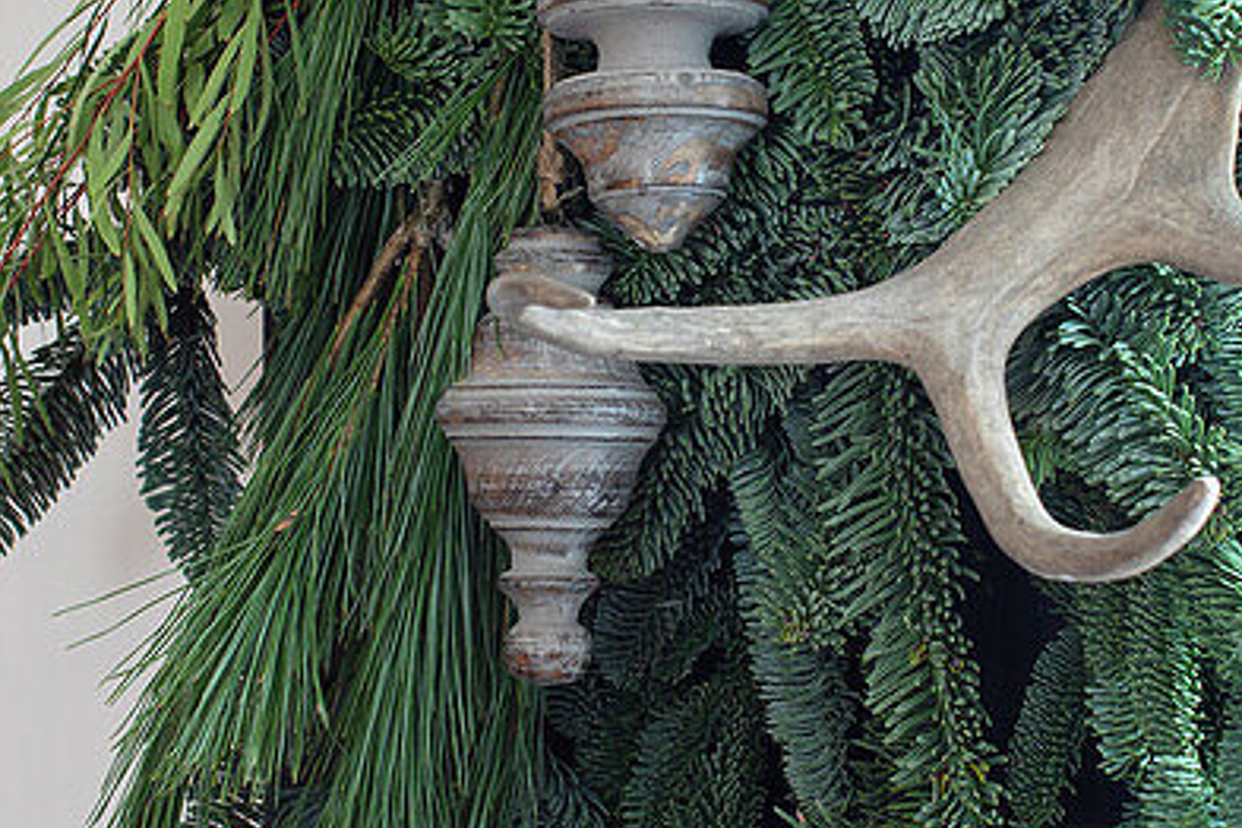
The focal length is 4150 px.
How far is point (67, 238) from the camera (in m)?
1.38
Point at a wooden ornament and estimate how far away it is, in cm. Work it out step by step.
Location: (548, 450)
Endpoints: (541, 229), (551, 684)
Apparent span = √((551 − 541)² + (684 − 229)²) = 455 px
Actual span ≈ 13.9 cm
Depth = focal length × actual span / apparent span = 4150 × 13.9 / 455 = 126.8 cm
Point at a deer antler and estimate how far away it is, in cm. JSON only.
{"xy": [1142, 83], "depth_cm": 121.3}
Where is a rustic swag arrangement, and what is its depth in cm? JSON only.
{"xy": [718, 393], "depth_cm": 129.2}
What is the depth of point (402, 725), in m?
1.30
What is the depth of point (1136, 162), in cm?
120.8
